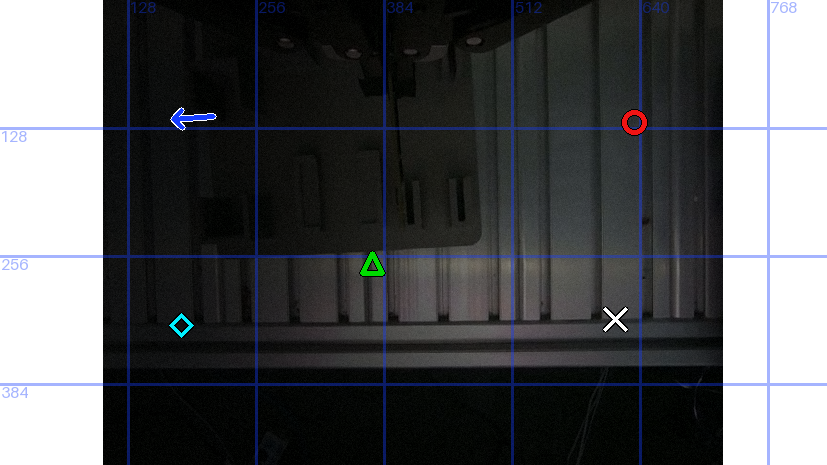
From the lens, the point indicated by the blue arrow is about 30.7cm away.
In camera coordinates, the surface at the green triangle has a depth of 30.5cm.
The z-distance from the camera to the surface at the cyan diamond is 31.3cm.
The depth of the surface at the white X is 30.1cm.
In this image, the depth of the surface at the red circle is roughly 29.5cm.
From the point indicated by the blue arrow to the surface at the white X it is 39.0cm.
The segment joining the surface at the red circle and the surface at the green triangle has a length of 23.2cm.
